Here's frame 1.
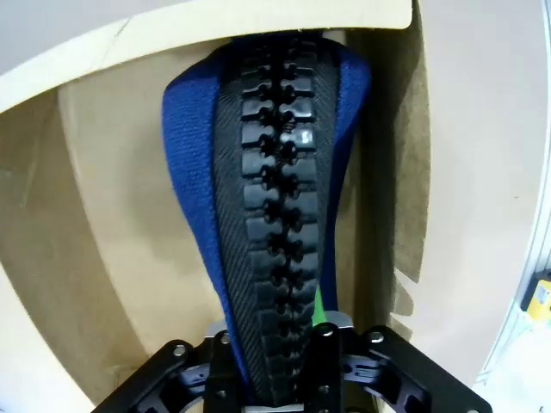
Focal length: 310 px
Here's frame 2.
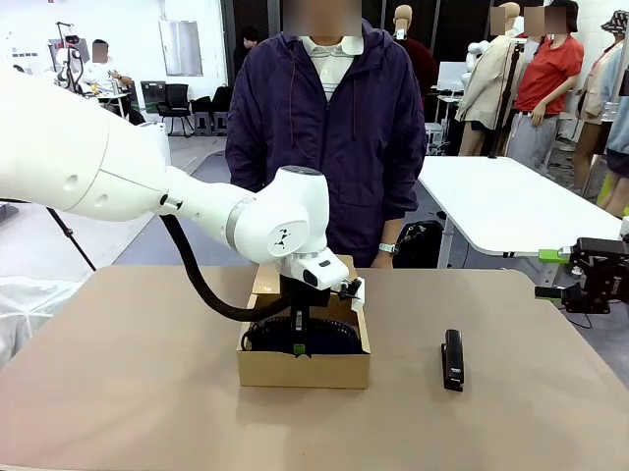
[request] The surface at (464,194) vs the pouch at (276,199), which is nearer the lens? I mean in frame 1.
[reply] That's the pouch at (276,199).
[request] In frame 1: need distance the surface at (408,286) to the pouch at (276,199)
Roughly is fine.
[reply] It's about 9 cm.
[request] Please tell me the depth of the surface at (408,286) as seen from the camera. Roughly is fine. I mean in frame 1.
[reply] Depth: 13 cm.
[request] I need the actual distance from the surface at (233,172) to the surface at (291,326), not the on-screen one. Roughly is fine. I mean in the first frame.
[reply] Around 4 cm.
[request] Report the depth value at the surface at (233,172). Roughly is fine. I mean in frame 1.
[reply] It's 7 cm away.
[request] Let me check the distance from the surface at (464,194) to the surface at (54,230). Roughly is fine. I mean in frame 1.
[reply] The distance is about 26 cm.
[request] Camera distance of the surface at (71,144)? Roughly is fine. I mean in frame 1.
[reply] I'd estimate 17 cm.
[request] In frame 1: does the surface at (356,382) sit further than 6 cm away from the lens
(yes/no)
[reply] Yes.
